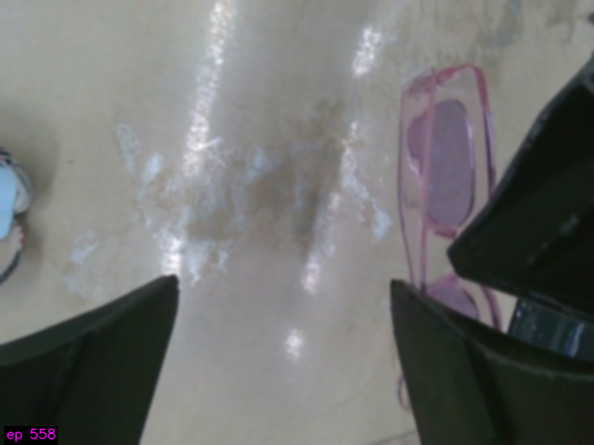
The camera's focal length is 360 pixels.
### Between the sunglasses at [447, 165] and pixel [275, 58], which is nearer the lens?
the sunglasses at [447, 165]

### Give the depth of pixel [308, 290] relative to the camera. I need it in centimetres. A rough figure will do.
approx. 28 centimeters

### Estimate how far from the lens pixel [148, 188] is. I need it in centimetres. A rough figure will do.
approx. 24 centimeters

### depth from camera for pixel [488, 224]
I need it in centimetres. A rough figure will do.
approx. 12 centimeters

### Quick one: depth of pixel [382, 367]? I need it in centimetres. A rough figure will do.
approx. 30 centimeters

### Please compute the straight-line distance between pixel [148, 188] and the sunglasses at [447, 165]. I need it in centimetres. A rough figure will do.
approx. 19 centimeters

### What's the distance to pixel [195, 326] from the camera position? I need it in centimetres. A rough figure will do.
approx. 27 centimeters

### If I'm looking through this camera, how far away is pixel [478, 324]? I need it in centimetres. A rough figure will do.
approx. 10 centimeters

